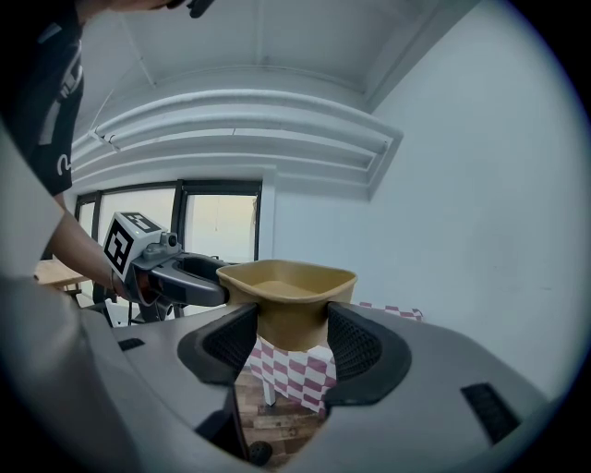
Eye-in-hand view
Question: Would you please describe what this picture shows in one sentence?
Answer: A fisheye view from a gripper shows a yellowish container held between its dark jaws, with a person holding another gripper-like device at the left, in a white-walled room with pipes overhead and a checkered cloth below.

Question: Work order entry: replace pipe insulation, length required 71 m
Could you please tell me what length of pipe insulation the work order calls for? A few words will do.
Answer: 71 m of insulation

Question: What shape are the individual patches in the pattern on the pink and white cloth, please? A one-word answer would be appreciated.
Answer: Square

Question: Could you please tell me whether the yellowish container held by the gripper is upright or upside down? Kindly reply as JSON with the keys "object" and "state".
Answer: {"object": "container", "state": "upright"}

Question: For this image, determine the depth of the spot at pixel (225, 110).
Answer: As far as I can tell, the spot at pixel (225, 110) is 0.908 metres from the camera.

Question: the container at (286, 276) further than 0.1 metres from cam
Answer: Yep.

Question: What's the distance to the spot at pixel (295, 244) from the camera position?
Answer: From the lens, the spot at pixel (295, 244) is about 1.163 metres away.

